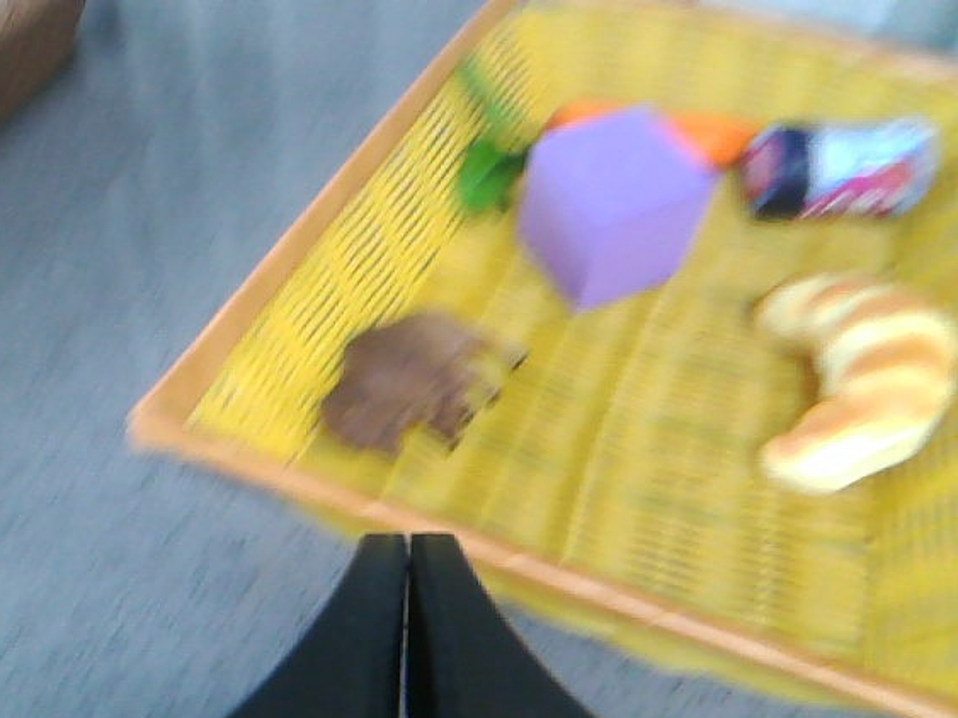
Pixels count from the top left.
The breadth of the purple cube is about 8.3 centimeters.
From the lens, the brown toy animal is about 33.1 centimeters away.
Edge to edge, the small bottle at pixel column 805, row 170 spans 4.4 centimeters.
